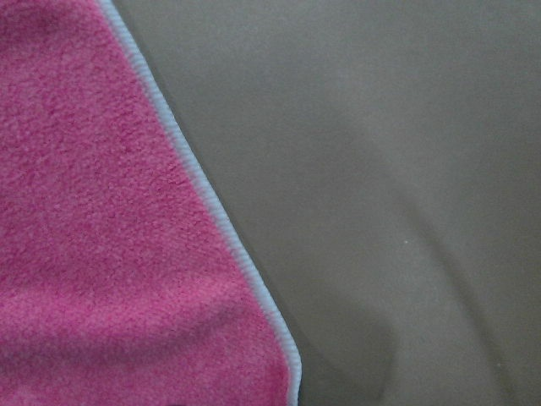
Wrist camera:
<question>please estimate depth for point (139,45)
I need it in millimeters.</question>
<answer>167</answer>
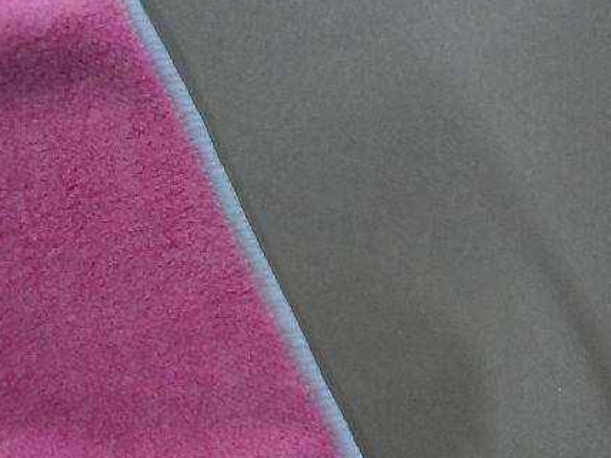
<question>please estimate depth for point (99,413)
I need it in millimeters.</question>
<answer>206</answer>
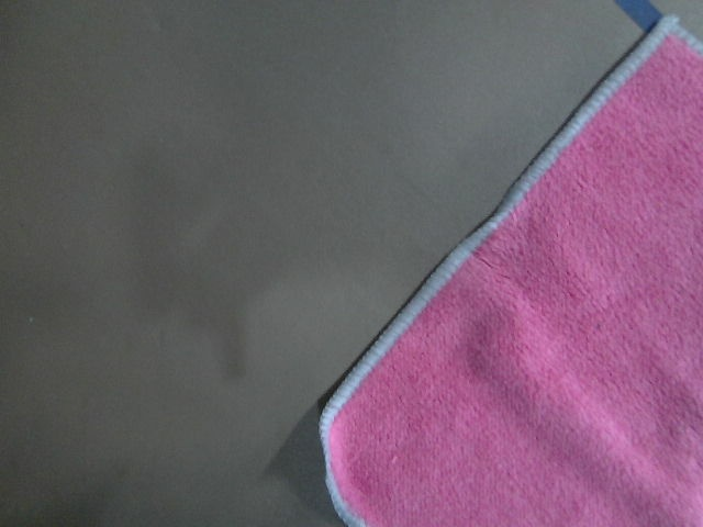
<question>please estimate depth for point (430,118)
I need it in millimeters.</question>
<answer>207</answer>
